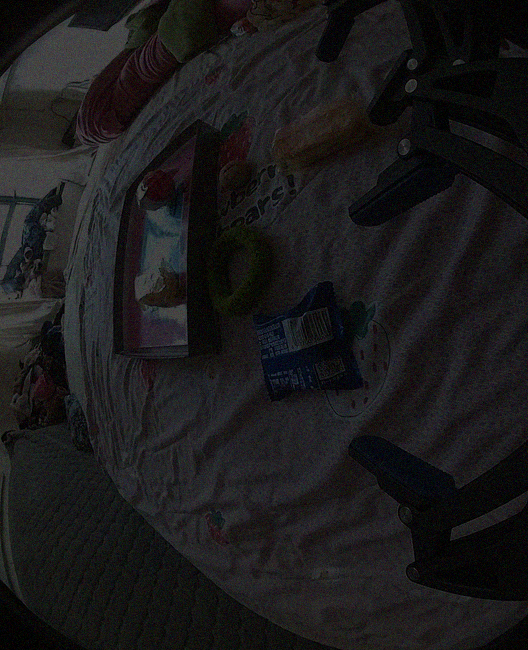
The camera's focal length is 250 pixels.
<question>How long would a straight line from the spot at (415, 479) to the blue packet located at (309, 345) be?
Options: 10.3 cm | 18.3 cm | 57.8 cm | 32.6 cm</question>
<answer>10.3 cm</answer>
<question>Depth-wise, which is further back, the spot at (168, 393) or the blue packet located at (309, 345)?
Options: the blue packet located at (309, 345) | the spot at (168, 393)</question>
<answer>the spot at (168, 393)</answer>
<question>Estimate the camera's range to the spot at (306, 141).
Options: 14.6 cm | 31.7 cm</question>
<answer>14.6 cm</answer>
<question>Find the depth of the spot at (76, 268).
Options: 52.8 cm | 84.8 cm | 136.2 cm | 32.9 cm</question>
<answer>84.8 cm</answer>
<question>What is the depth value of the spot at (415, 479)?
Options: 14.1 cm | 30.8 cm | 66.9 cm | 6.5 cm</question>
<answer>6.5 cm</answer>
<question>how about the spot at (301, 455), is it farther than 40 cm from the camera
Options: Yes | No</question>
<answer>No</answer>
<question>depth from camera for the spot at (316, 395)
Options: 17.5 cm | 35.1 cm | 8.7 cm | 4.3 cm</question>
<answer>17.5 cm</answer>
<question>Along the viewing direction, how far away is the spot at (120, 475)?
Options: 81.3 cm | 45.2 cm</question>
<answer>45.2 cm</answer>
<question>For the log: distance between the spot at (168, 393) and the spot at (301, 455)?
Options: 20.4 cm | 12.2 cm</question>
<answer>20.4 cm</answer>
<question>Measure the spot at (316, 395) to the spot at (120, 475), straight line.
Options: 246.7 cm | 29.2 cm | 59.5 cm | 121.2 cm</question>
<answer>59.5 cm</answer>
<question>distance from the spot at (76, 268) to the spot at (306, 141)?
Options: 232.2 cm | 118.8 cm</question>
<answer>118.8 cm</answer>
